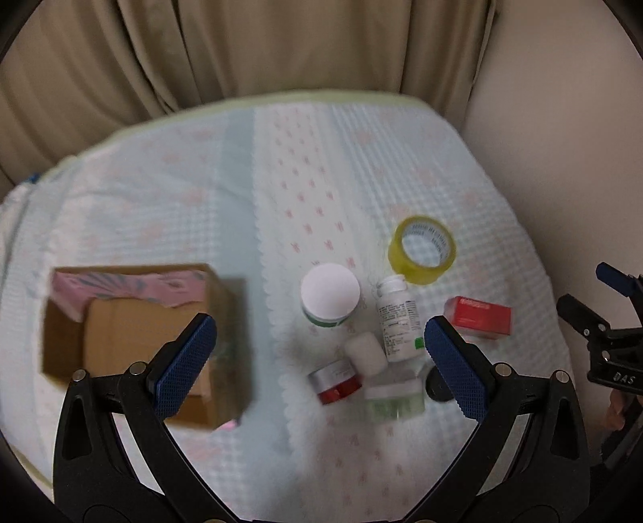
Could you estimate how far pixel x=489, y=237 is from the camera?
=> 40.3cm
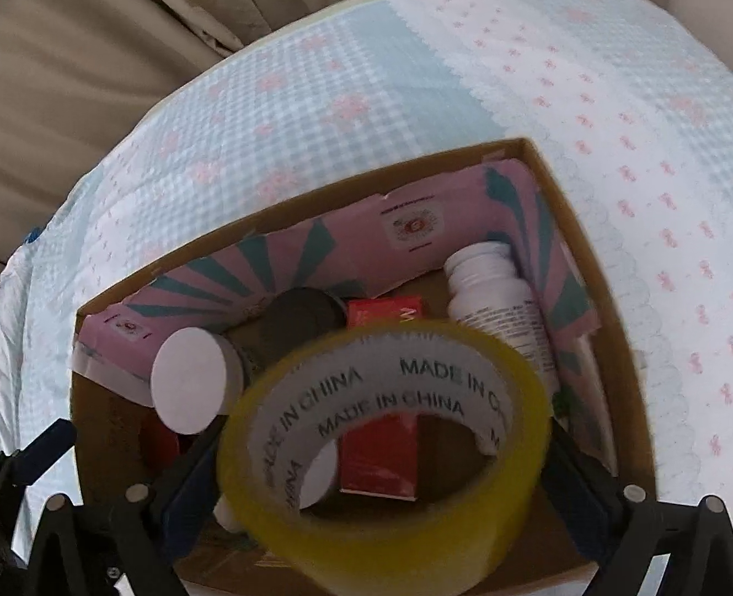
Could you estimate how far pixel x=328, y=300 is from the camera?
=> 18.6cm
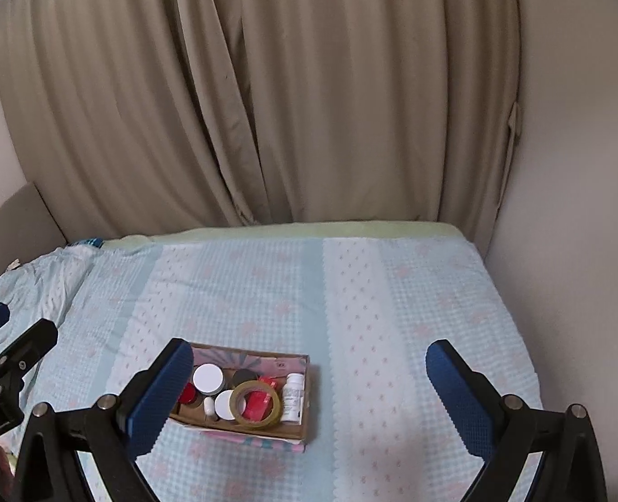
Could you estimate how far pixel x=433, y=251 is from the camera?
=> 82.2cm
